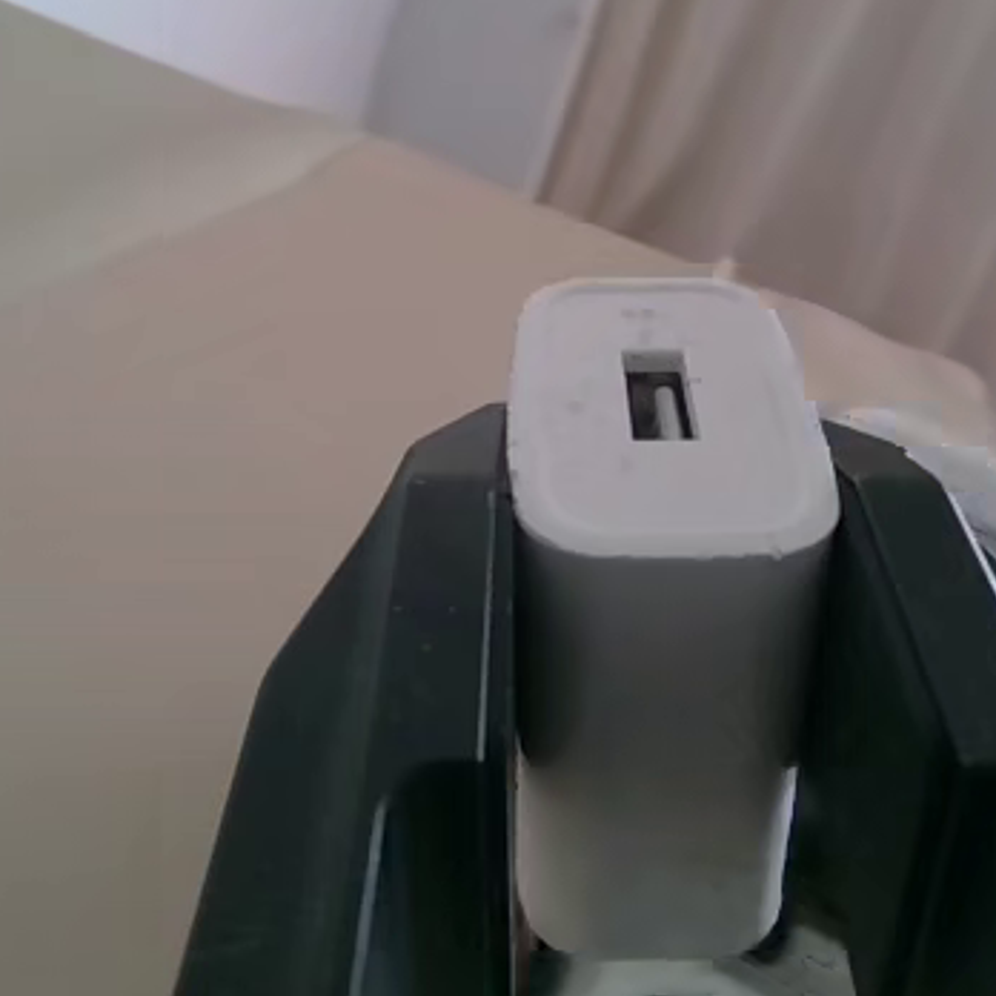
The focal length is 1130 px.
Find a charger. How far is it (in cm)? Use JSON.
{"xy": [674, 482], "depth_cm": 7.7}
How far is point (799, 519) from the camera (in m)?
0.07
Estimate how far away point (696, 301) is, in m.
0.10
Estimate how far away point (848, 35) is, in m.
1.33
